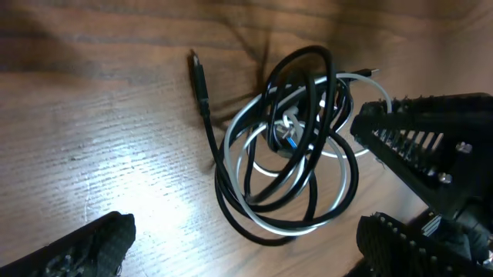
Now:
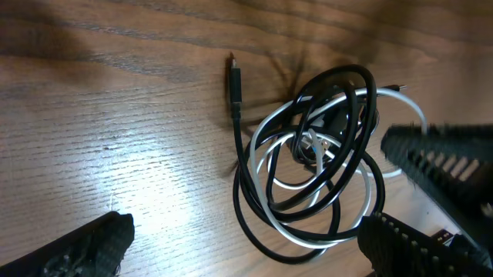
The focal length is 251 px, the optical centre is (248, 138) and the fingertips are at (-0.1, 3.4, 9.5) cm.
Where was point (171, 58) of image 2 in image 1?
[129, 60]
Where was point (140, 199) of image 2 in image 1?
[117, 207]
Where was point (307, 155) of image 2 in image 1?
[284, 143]
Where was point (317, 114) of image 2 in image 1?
[286, 101]
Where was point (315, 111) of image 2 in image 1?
[284, 99]
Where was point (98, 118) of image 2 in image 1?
[59, 129]
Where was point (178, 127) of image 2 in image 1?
[147, 130]
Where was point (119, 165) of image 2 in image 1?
[89, 175]
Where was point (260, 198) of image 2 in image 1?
[237, 194]
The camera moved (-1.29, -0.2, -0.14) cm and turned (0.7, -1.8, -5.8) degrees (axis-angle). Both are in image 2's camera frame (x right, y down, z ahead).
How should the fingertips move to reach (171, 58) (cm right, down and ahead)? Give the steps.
Same point in image 1: (129, 60)
Lens distortion: small
Without the rotation = (129, 60) rotated by (-0.7, 1.8, 5.8) degrees = (147, 53)
Disparity in x = 147 - 171 = -24 px
Pixels from centre = 147 - 248 = -101 px
Depth = (focal length * move right - pixels from centre * move ahead) / disparity = (251 * (-1.29) - (-101) * (-0.14)) / (-24) = (-323.79 - 14.14) / (-24) = -337.93 / (-24) = 14.1 cm
Right of the camera = (x - centre x) * depth / focal length = (171 - 248) * 14.1 / 251 = -4.3 cm
Down from the camera = (y - centre y) * depth / focal length = (58 - 138) * 14.1 / 251 = -4.5 cm
Offset = (right, down, depth) - fingertips = (-4.3, -4.5, 14.1) - (-0.1, 3.4, 9.5) = (-4.2, -7.9, 4.6) cm
Between the fingers? no
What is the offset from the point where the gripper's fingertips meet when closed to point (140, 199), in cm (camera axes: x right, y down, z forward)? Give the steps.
Same point in image 1: (117, 207)
Lens distortion: small
Without the rotation = (117, 207) rotated by (-0.7, 1.8, 5.8) degrees = (120, 196)
Disparity in x = 120 - 140 = -20 px
Pixels from centre = 120 - 248 = -128 px
Depth = (focal length * move right - pixels from centre * move ahead) / disparity = (251 * (-1.29) - (-128) * (-0.14)) / (-20) = (-323.79 - 17.92) / (-20) = -341.71 / (-20) = 17.1 cm
Right of the camera = (x - centre x) * depth / focal length = (140 - 248) * 17.1 / 251 = -7.4 cm
Down from the camera = (y - centre y) * depth / focal length = (199 - 138) * 17.1 / 251 = 4.2 cm
Offset = (right, down, depth) - fingertips = (-7.4, 4.2, 17.1) - (-0.1, 3.4, 9.5) = (-7.3, 0.8, 7.6) cm
Between the fingers? no
